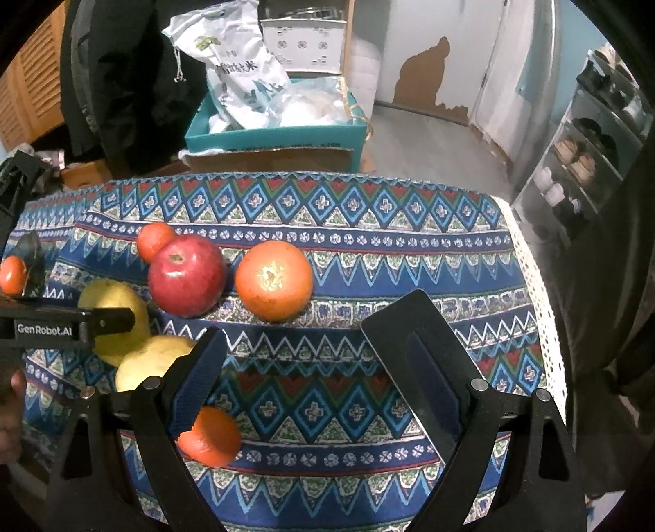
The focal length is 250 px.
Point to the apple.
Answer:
(186,276)

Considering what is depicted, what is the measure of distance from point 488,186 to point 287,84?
1031 millimetres

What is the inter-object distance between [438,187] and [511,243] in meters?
0.119

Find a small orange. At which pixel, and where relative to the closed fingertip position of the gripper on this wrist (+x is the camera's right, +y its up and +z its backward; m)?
(211, 438), offset (-0.070, -0.077, 0.004)

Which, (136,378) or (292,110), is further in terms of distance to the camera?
(292,110)

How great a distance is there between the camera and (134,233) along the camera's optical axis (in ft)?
0.802

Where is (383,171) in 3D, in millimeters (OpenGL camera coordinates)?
(271, 377, -952)

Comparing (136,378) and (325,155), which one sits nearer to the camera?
(136,378)

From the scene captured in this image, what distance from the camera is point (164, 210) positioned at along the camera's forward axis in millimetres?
261

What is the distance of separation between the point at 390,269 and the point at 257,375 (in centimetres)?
16.1

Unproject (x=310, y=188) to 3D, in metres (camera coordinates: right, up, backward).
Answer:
(-0.007, 0.085, -0.273)

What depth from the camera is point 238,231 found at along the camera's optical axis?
0.257 meters

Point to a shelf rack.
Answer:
[581,172]

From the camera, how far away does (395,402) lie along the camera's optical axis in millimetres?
179

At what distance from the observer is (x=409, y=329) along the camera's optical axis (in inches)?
8.12

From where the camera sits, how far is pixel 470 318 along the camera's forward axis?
212 millimetres

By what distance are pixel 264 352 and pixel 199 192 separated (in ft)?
0.651

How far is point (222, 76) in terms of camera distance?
1.235ft

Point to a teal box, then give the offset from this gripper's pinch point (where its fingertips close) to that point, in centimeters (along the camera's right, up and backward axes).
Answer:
(278, 138), offset (-7.1, 26.6, -28.8)

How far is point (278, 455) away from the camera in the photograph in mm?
149
